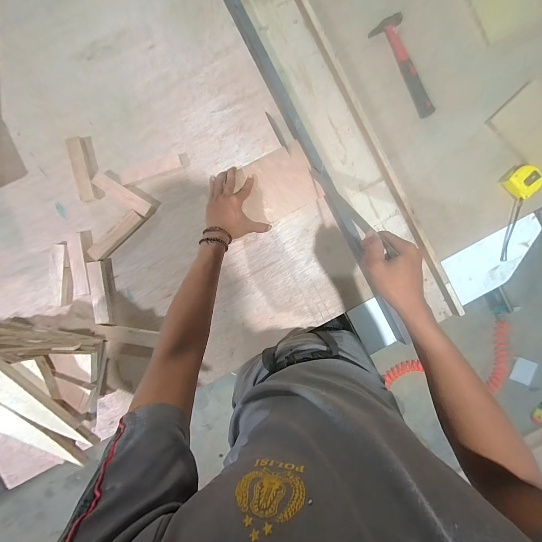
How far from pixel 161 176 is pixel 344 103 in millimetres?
454

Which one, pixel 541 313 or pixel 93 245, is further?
pixel 541 313

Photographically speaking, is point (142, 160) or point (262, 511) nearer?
point (262, 511)

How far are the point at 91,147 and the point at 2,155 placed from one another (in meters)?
0.189

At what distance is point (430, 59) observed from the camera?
23.68 inches

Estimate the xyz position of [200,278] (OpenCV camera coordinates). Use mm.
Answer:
(-120, 13, 421)

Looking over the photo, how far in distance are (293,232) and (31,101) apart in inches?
26.12

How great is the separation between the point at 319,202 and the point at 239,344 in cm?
39.0

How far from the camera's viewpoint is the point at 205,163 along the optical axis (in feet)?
1.903

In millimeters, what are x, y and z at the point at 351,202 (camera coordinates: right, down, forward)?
(186, -159, 570)

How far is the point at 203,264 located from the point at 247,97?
0.429 m

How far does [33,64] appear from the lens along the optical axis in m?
0.553

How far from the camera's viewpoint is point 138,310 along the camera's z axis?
584mm

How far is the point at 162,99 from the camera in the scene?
1.880 feet

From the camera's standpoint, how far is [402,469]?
21.0cm

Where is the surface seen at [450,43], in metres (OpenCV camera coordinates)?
(0.435, -0.553, 0.597)

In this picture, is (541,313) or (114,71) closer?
(114,71)

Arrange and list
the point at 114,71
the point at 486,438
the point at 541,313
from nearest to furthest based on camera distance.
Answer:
the point at 486,438 < the point at 114,71 < the point at 541,313

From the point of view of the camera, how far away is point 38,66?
0.554 meters

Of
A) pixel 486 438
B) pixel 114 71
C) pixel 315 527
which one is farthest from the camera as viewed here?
pixel 114 71

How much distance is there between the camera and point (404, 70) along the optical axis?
59.2 centimetres

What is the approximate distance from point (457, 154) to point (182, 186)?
2.183ft

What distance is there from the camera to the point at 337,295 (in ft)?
1.948
